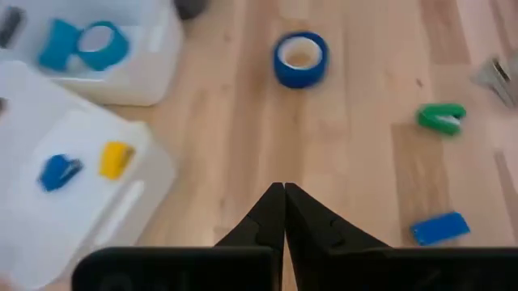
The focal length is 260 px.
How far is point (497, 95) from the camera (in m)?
0.27
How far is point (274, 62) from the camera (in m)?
0.29
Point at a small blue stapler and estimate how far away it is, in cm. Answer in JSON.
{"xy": [439, 228], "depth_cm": 21.2}
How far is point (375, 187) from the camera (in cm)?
25.0
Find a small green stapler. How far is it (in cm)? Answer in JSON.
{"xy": [441, 117], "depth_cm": 25.2}
